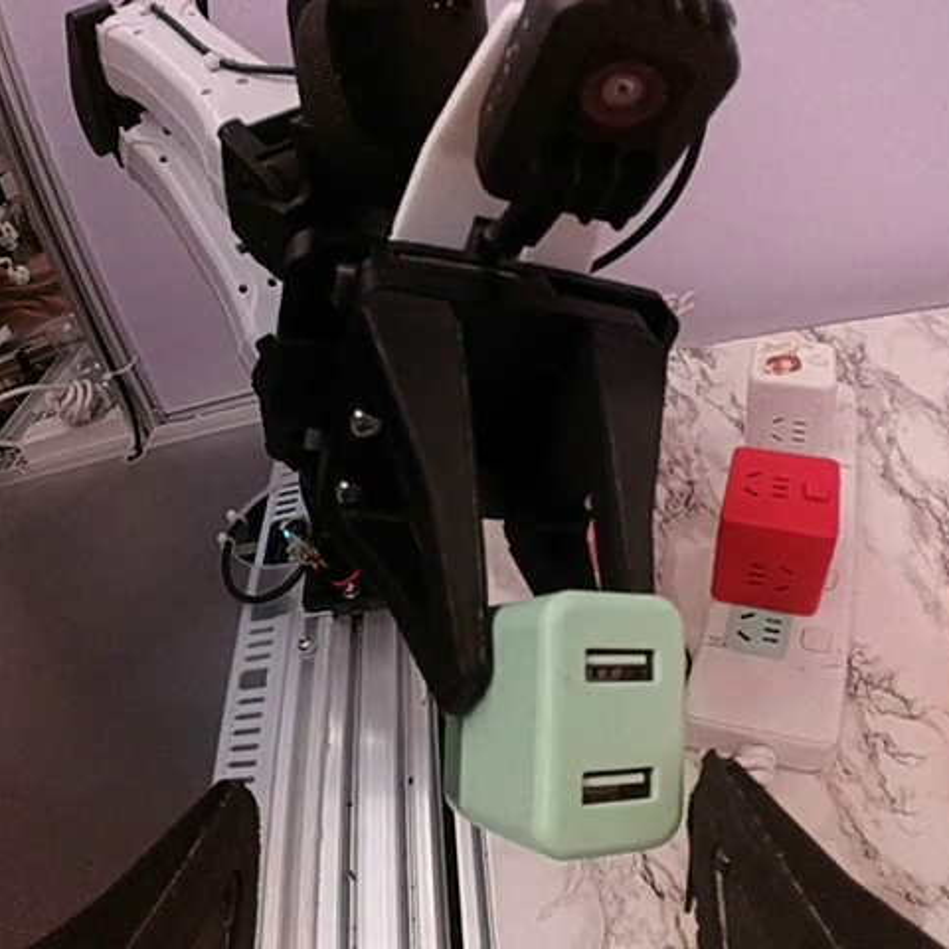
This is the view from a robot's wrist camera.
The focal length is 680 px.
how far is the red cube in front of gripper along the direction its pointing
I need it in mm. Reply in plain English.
The red cube: 190 mm.

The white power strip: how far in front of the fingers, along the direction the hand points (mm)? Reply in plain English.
158 mm in the pointing direction.

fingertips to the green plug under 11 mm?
no

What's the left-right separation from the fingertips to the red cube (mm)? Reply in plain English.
About 149 mm right, I think.

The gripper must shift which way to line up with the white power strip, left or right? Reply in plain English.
Easy: right.

